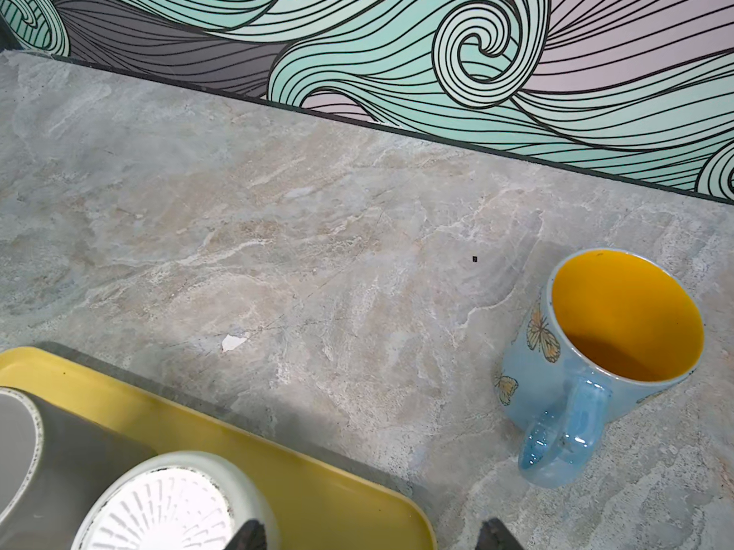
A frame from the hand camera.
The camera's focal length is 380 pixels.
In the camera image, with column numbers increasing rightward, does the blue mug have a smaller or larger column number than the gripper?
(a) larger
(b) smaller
a
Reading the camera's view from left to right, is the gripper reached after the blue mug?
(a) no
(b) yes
a
